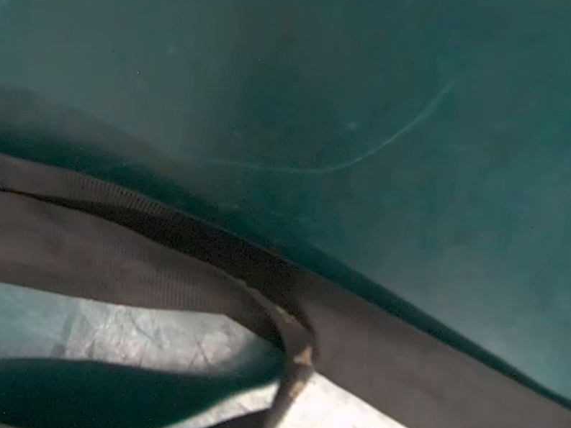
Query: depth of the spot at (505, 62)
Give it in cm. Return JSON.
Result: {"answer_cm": 11.6}
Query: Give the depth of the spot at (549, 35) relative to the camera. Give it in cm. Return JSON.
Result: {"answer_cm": 11.5}
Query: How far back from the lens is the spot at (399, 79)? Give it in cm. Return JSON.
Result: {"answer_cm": 11.6}
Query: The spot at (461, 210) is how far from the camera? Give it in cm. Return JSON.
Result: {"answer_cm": 12.3}
